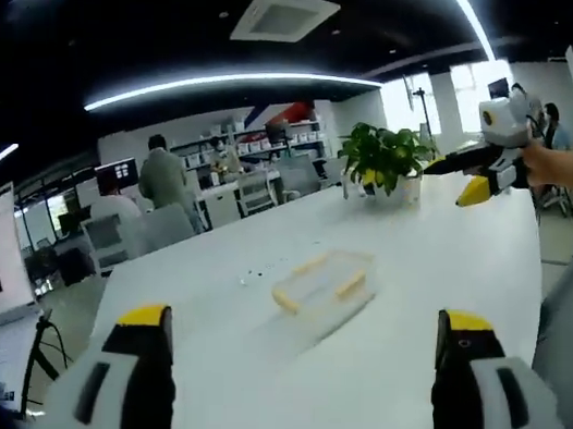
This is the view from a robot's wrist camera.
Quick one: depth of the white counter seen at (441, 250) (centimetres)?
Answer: about 44.4 centimetres
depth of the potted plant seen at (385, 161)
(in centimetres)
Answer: about 73.4 centimetres
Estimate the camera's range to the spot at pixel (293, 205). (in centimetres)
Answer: about 124.1 centimetres
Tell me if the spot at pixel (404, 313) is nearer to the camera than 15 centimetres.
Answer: no
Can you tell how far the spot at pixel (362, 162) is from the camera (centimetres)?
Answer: about 77.7 centimetres
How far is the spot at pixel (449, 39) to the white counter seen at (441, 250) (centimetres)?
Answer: about 503.7 centimetres
